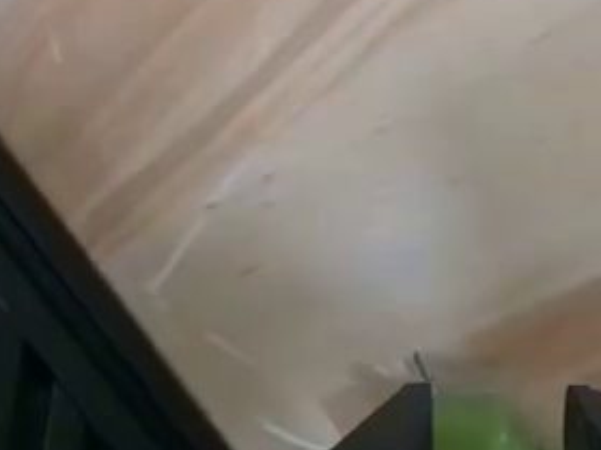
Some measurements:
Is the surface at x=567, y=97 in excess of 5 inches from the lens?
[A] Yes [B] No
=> [B] No
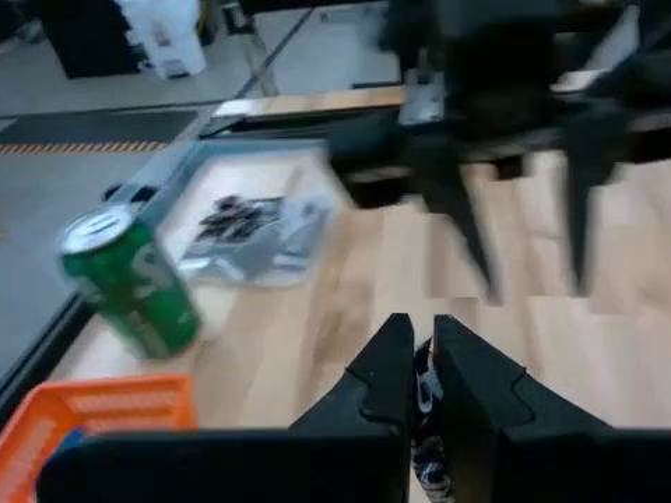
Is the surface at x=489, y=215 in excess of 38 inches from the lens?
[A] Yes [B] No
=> [B] No
